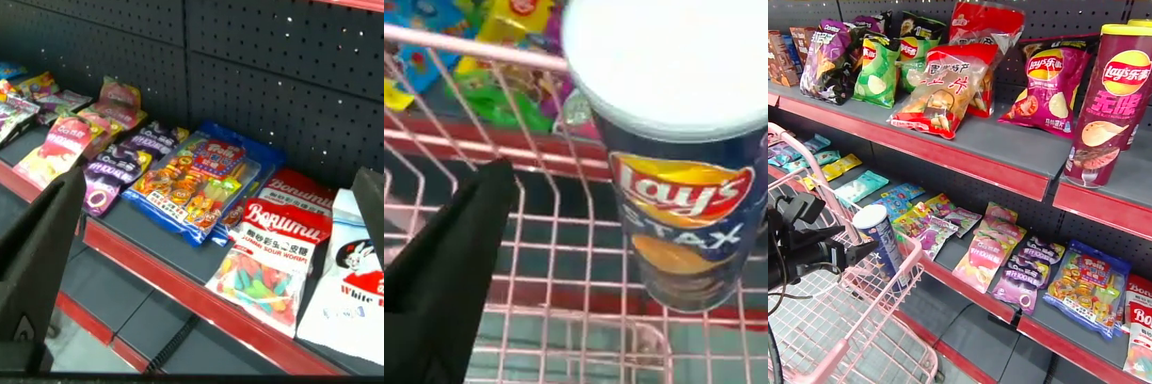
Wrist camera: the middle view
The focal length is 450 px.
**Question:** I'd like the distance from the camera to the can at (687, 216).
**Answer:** roughly 15 centimetres

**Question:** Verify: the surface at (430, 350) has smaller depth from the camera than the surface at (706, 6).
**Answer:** yes

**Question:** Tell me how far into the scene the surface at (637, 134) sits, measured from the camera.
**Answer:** roughly 12 centimetres

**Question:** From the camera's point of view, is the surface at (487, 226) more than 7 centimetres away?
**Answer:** yes

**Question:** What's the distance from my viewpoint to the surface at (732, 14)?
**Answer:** roughly 12 centimetres

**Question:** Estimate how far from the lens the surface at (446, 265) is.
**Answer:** roughly 10 centimetres

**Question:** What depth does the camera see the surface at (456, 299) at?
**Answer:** roughly 10 centimetres

